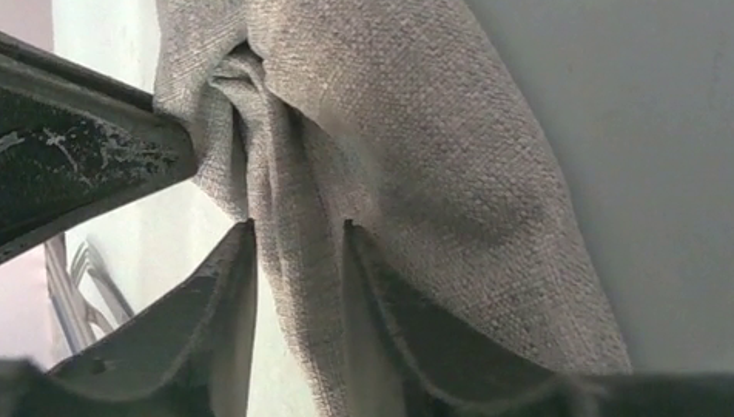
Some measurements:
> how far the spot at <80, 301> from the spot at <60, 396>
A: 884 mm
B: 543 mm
B
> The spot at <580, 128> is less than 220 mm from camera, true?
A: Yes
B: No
A
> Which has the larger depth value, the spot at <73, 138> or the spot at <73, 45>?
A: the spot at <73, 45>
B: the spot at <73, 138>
A
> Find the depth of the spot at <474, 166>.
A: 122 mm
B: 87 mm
A
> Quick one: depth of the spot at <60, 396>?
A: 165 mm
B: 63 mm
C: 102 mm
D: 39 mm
D
